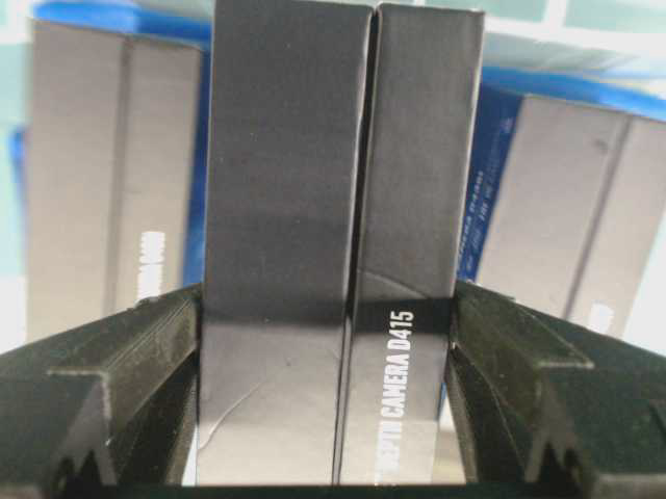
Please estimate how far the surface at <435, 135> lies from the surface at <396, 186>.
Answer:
about 12 mm
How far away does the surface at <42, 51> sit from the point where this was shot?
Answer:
about 213 mm
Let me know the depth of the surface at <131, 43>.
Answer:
about 209 mm
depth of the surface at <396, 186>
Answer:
about 133 mm
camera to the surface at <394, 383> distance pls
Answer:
about 146 mm
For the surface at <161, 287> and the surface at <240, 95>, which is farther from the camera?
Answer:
the surface at <161, 287>
